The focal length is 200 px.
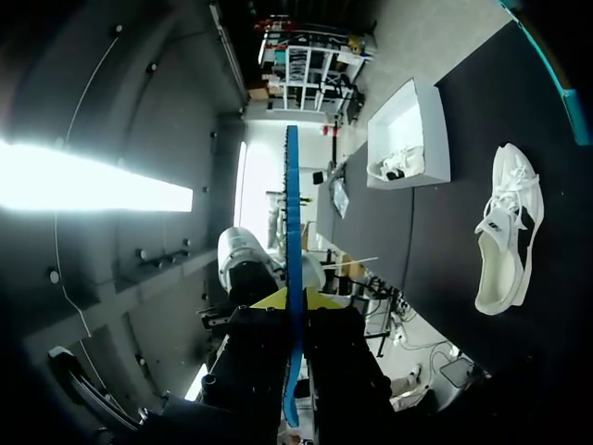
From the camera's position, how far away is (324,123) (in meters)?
4.621

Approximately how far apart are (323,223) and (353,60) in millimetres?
2855

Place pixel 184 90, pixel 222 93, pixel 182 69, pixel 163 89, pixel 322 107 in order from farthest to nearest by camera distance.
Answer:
pixel 322 107
pixel 222 93
pixel 184 90
pixel 182 69
pixel 163 89

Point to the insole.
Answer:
(291, 222)

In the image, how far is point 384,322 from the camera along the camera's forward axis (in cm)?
175.1

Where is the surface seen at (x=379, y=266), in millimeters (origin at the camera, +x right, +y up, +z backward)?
(359, -211, -800)

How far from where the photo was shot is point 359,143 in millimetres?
3279

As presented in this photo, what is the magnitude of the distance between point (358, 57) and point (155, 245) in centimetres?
456.6

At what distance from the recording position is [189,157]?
3418mm

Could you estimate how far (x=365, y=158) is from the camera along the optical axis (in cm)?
103.6

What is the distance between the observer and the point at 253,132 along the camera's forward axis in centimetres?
467.6

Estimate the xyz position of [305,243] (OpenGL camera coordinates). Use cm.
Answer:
(15.3, -53.9, -429.9)

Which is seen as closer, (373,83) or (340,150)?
(373,83)

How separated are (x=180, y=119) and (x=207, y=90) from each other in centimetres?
121.8

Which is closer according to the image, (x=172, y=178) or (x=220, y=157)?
(x=172, y=178)

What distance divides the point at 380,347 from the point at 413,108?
89.76 inches

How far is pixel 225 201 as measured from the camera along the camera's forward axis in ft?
15.265

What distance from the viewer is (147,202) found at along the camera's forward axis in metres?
1.411
